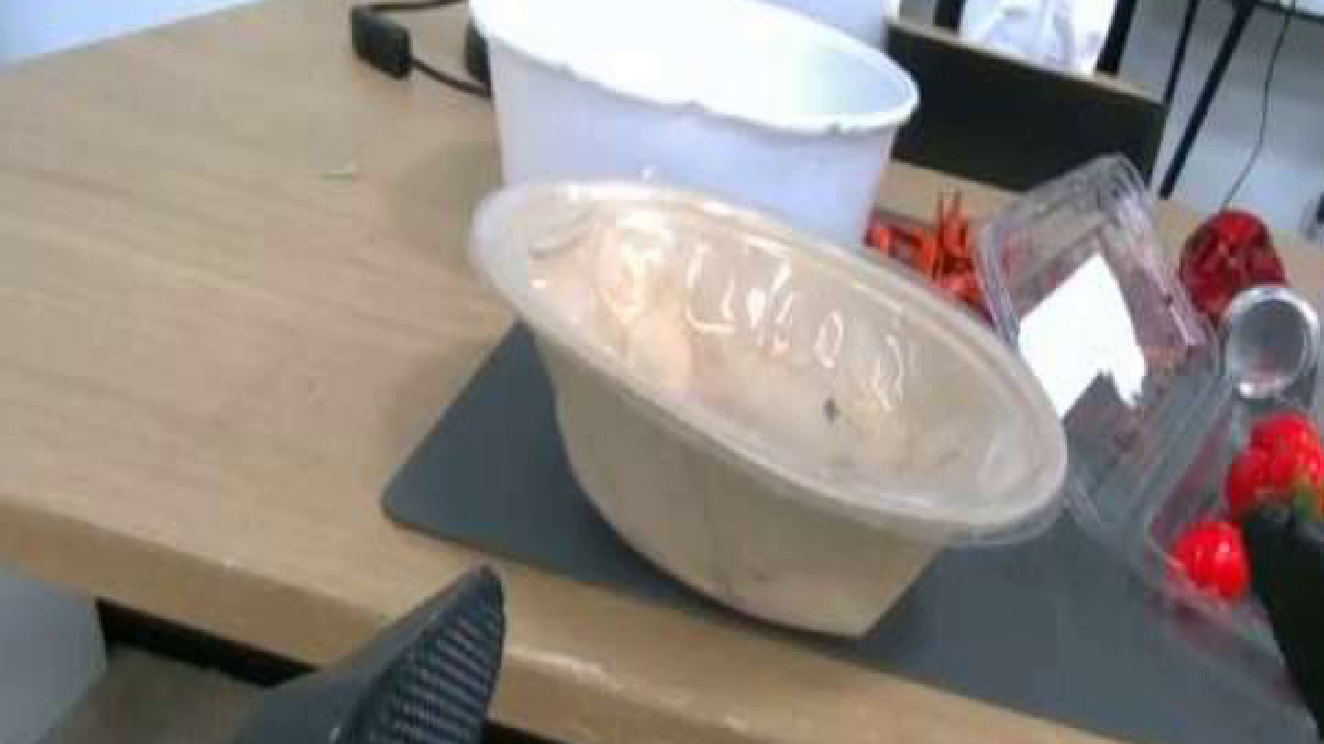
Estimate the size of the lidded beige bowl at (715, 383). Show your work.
Physical size ≈ 16.5 cm
Edge pixels: (471, 244), (989, 540)
Size in the image = √((989 - 471)² + (540 - 244)²) = 597 px
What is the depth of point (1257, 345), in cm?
48.0
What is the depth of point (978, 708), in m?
0.275
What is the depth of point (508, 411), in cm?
33.6
